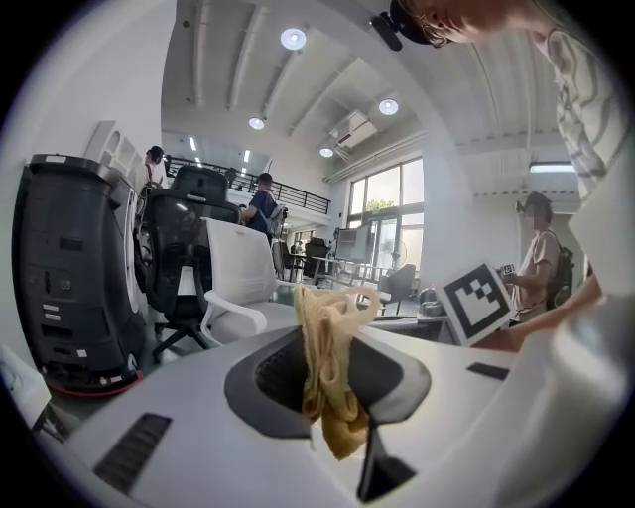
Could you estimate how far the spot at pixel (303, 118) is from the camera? The camera sees the spot at pixel (303, 118) at a depth of 178.3 in.
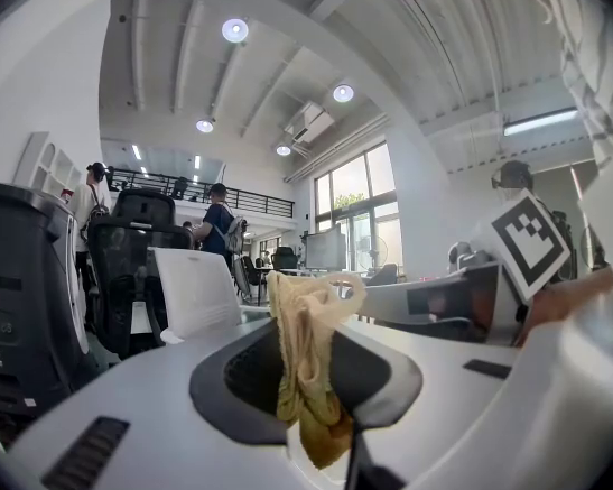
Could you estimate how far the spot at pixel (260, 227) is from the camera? The camera sees the spot at pixel (260, 227) at a depth of 270.0 in.
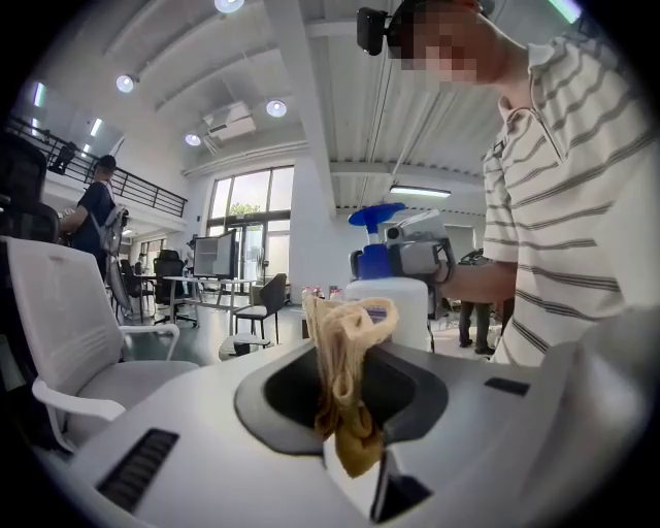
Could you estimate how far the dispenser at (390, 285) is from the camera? The camera sees the dispenser at (390, 285) at a depth of 3.8 in.
